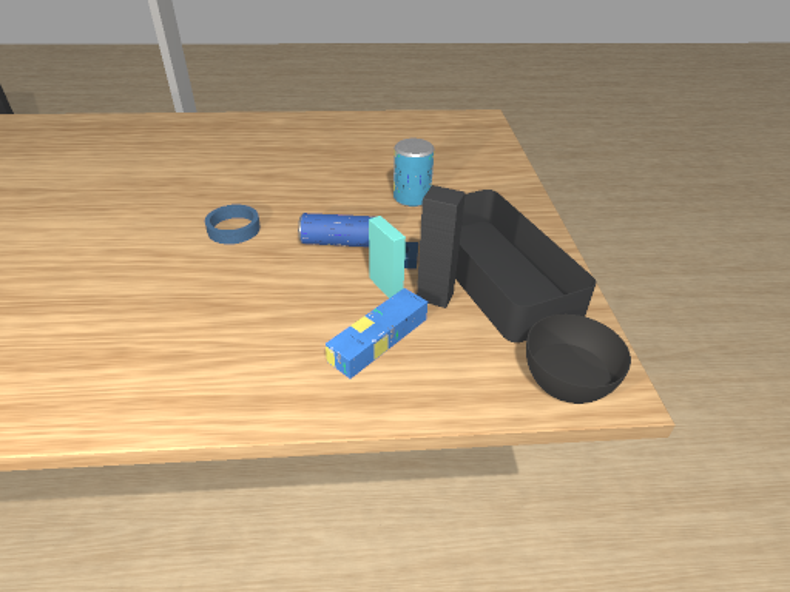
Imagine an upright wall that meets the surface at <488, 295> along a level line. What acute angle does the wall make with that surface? 0 degrees
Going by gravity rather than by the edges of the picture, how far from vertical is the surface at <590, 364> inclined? 89 degrees
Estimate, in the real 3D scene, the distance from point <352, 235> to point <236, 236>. 204 mm
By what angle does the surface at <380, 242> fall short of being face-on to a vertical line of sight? 89 degrees
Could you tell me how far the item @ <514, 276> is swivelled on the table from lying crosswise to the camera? 66 degrees
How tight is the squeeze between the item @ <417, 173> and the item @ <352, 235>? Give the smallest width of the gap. 113 mm
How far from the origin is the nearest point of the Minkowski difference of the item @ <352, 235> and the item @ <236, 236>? 83 mm
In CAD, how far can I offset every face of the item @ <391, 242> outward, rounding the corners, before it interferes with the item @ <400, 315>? 18 mm
